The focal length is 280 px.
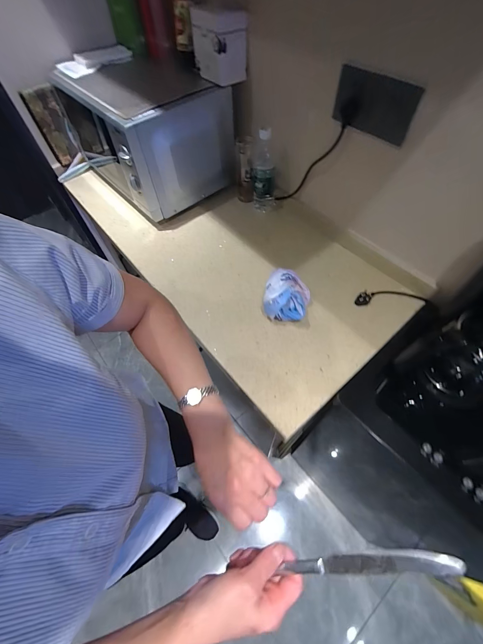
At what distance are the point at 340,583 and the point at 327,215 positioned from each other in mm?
1255

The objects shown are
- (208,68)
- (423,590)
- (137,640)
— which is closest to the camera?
(137,640)

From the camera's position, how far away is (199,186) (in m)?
0.84

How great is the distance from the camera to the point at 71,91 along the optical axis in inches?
29.78

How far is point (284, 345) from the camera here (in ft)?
2.06

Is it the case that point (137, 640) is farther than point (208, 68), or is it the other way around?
point (208, 68)

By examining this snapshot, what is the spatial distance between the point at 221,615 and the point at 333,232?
2.597 ft

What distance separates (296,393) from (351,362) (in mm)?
143

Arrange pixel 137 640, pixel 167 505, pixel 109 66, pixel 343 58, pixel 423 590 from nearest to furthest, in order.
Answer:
pixel 137 640, pixel 167 505, pixel 343 58, pixel 109 66, pixel 423 590

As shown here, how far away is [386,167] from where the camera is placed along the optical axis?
603 mm

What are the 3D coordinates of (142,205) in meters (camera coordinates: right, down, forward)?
(-0.299, -0.350, 0.837)

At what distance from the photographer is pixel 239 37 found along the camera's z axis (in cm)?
63.9

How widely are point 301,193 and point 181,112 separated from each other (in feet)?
1.23

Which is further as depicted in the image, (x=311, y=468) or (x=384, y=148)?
(x=311, y=468)

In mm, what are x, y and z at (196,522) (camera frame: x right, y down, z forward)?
(-171, 767, 1065)

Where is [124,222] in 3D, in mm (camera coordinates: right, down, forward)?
(-374, -319, 890)

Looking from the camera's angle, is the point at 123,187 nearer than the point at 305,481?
Yes

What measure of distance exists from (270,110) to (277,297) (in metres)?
0.56

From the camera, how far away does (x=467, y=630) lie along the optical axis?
35.47 inches

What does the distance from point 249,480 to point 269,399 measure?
0.898 ft

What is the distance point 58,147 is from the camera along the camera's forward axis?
3.239 feet

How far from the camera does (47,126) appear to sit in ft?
3.06

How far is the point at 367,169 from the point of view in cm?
63.5
